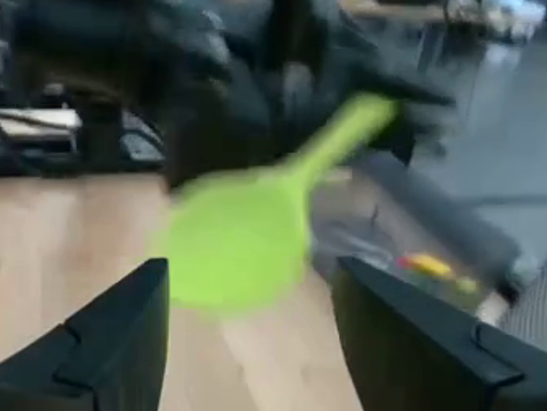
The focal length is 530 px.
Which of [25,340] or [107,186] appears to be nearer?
[25,340]

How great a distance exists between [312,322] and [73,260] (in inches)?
8.84

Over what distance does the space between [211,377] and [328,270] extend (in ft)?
0.576

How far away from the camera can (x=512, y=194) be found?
2.889 metres

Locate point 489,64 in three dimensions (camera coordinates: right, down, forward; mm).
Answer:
(1839, -1227, 4792)

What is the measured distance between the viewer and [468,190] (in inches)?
110.54

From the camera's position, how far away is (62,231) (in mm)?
499

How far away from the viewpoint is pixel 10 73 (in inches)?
9.15

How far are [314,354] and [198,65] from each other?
30.2 centimetres

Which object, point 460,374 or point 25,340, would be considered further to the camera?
point 25,340

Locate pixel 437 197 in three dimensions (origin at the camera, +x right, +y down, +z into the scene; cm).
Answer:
(16.8, -0.9, 57.8)

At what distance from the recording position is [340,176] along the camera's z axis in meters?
0.625

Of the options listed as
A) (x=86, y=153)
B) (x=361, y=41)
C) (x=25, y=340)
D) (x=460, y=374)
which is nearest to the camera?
(x=460, y=374)

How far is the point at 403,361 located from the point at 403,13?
8.740 ft

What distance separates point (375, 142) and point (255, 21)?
82mm

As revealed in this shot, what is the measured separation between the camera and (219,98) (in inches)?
7.58

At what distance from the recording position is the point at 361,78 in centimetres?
24.0

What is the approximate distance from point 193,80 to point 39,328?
289mm

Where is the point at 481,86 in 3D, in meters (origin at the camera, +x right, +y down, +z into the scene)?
(1.609, -0.937, 4.359)

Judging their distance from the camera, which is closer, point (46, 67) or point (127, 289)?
point (127, 289)

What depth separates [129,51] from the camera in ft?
0.737

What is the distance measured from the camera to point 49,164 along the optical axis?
22.35 inches

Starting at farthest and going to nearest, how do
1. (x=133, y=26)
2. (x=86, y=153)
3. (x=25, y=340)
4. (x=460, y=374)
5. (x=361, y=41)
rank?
(x=86, y=153)
(x=25, y=340)
(x=361, y=41)
(x=133, y=26)
(x=460, y=374)
